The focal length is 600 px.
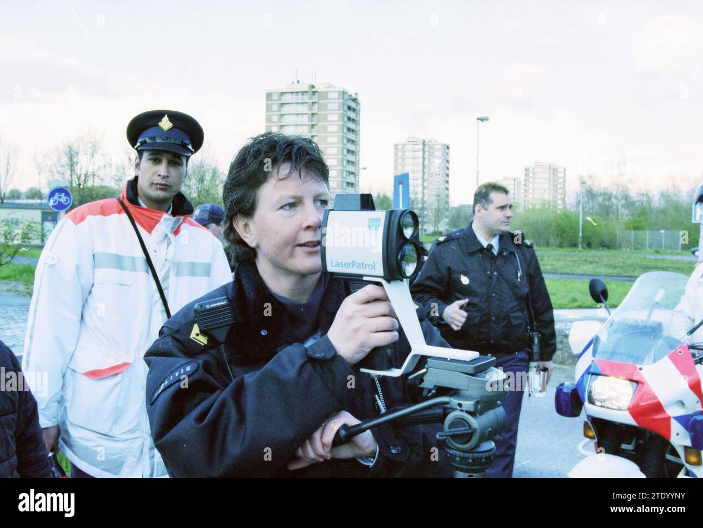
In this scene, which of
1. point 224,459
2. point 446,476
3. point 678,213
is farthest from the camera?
point 678,213

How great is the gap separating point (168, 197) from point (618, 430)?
2503mm

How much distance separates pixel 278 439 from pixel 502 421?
0.47m

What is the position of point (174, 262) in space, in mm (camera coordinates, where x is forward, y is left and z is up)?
(2733, 803, 5)

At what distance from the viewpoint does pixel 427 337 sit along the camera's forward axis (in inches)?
64.7

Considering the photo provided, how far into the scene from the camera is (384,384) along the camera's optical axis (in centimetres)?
149

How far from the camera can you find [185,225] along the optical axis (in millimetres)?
2899

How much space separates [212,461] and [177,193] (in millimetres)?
1876

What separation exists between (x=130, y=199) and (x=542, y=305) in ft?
10.7

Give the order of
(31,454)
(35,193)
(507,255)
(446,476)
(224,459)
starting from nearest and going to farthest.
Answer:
(224,459) → (446,476) → (31,454) → (507,255) → (35,193)

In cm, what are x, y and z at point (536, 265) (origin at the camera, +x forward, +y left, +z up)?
(481, -148, -1)

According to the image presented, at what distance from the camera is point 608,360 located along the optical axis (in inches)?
117

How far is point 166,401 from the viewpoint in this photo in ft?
4.44

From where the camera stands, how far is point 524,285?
4.62m

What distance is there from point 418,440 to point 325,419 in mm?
259

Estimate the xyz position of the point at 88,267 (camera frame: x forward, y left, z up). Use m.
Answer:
(2.56, 1.12, -0.02)

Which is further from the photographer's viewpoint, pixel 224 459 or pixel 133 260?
pixel 133 260

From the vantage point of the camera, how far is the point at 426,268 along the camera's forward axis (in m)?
4.80

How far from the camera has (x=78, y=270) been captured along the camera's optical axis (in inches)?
99.8

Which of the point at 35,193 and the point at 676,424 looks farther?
the point at 35,193

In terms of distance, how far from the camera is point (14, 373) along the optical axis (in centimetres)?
182

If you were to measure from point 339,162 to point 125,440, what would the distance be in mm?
23423
